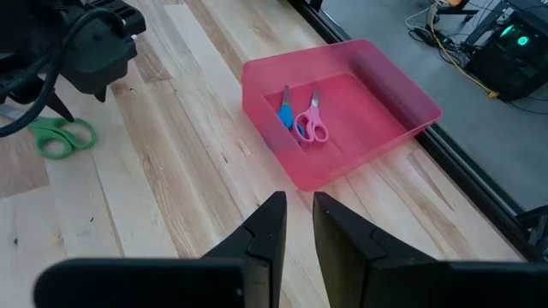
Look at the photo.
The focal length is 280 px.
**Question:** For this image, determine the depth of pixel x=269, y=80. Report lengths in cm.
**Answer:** 41.7 centimetres

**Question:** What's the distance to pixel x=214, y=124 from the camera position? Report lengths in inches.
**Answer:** 15.2 inches

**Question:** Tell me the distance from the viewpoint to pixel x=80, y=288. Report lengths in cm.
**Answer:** 3.6 centimetres

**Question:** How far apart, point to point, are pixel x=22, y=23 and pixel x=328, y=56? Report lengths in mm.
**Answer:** 377 millimetres

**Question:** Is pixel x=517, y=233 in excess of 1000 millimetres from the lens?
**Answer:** no

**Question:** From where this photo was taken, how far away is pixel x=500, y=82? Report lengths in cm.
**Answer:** 234.4 centimetres

